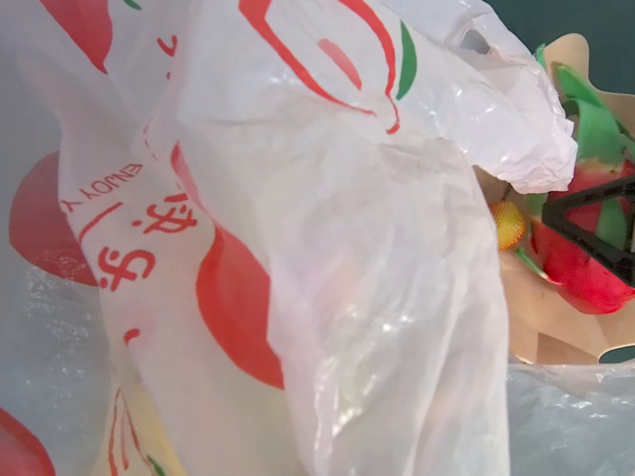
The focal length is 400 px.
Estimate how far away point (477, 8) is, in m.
0.272
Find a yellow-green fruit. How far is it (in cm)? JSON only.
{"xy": [506, 214], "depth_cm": 32.3}
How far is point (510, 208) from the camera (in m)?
0.325
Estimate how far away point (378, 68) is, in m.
0.142
